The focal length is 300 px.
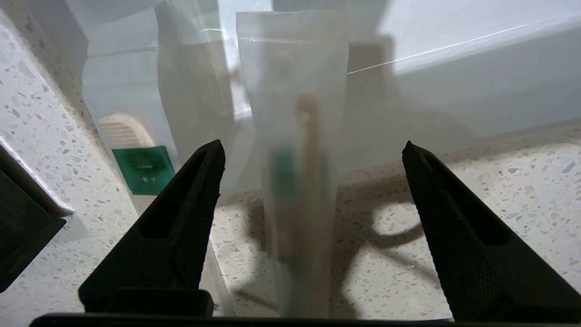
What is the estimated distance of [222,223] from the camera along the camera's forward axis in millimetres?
168

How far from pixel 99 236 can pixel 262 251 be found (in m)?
0.102

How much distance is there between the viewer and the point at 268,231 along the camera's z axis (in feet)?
0.548

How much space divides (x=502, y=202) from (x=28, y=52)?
0.229 meters

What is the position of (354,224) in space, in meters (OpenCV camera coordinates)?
(0.035, 0.032, 0.162)

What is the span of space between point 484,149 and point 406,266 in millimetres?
82

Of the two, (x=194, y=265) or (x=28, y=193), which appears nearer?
(x=194, y=265)

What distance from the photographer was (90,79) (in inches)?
5.22

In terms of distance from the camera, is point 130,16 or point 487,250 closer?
point 487,250

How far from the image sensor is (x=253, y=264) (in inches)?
7.31

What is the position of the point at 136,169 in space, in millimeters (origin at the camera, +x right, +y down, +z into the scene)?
(-78, 1, 149)

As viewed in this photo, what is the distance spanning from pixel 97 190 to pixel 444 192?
0.560ft

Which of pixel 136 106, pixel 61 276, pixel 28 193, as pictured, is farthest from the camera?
pixel 61 276

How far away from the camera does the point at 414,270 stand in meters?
0.179

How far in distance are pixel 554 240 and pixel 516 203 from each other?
3.7 centimetres

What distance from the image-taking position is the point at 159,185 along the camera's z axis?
152 mm

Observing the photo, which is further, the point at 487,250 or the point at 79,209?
the point at 79,209

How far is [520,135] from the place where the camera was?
0.137 metres

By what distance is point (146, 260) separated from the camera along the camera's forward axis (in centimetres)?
7.2

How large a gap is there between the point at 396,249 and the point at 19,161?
0.211m

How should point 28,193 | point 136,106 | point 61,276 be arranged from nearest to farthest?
point 136,106 → point 28,193 → point 61,276

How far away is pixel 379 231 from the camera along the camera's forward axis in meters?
0.164

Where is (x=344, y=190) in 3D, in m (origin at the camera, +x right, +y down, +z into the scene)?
(0.028, 0.012, 0.151)
